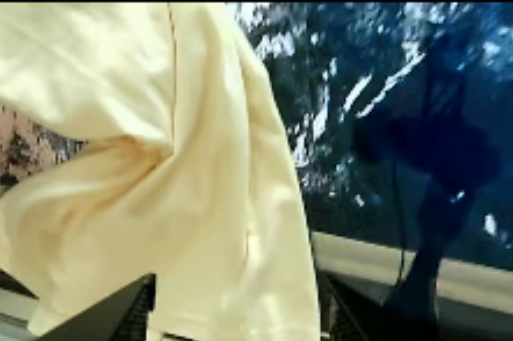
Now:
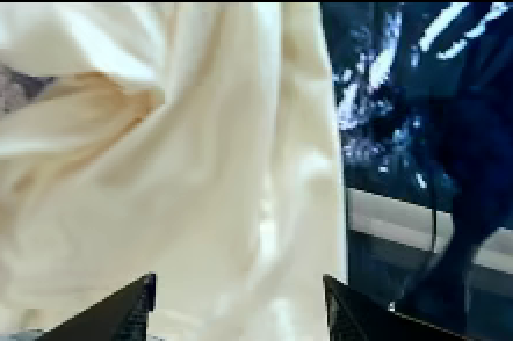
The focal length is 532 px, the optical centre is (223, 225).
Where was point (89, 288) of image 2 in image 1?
hidden
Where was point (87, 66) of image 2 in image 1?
[119, 131]
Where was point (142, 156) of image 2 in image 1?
[157, 193]
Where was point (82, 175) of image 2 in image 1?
[112, 209]
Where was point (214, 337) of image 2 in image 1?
[217, 329]
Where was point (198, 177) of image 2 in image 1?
[198, 206]
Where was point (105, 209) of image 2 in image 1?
[130, 234]
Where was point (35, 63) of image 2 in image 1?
[79, 131]
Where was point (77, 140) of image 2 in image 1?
[108, 183]
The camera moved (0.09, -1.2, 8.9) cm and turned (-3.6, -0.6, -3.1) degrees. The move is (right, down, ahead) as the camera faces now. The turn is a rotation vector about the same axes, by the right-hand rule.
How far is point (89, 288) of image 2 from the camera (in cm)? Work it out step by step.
Match in image 1: hidden, so can't triangulate
Estimated depth: about 29.9 cm
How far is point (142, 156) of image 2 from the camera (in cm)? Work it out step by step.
Match in image 1: (157, 193)
Lens distortion: small
With the camera's turn undone = (157, 193) rotated by (3.6, 0.6, 3.1) degrees = (165, 156)
Disparity in x = 165 - 142 = 23 px
Pixels from centre = 165 - 223 = -58 px
Depth = (focal length * move right - pixels from centre * move ahead) / disparity = (532 * 0.09 - (-58) * 8.9) / 23 = (47.88 - (-516.2)) / 23 = 564.08 / 23 = 24.5 cm
